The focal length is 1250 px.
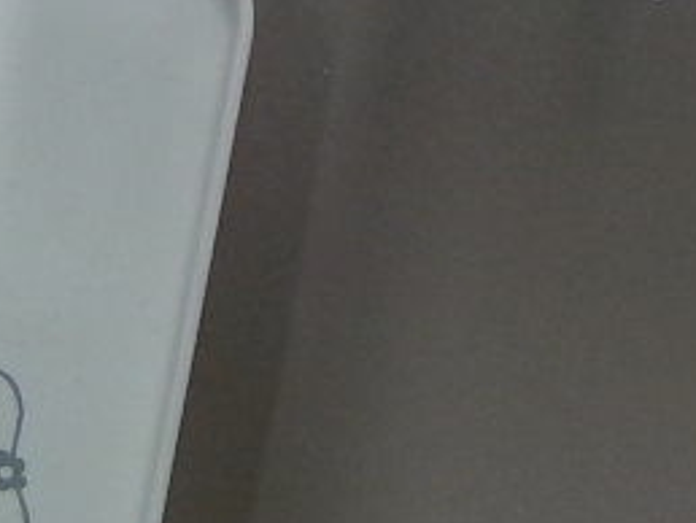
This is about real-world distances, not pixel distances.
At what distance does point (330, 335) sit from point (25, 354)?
0.074m

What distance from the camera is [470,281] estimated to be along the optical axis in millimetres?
301

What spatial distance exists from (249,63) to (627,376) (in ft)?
0.386

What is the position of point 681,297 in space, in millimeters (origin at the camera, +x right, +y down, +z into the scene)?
(79, 9, 302)

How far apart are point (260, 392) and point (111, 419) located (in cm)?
3.6

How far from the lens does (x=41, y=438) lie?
30.1 centimetres

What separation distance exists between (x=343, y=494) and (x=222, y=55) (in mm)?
110

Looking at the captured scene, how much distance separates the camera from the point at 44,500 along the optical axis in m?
0.301

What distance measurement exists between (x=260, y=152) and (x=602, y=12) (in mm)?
89

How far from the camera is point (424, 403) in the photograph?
302 millimetres

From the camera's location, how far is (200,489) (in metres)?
0.302

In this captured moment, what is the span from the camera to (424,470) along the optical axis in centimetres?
30.2

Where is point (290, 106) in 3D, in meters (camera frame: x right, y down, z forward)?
(-0.014, -0.038, 0.301)

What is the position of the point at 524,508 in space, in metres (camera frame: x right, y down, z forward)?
(0.042, 0.059, 0.302)

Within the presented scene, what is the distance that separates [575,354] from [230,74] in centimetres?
10.7

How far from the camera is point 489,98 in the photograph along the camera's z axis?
301mm

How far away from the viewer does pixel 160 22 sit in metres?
0.299

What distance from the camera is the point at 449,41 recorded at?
0.986 ft
